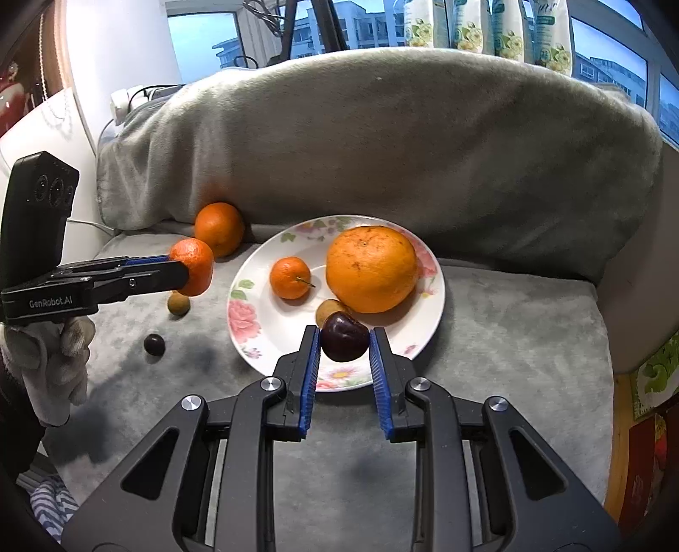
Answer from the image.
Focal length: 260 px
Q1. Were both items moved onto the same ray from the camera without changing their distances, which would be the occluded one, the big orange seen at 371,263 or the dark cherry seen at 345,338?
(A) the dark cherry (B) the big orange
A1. B

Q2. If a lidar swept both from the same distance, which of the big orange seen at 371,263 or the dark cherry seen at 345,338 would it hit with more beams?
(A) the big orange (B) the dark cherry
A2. A

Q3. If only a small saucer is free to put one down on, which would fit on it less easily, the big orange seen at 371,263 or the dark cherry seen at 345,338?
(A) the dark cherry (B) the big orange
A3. B

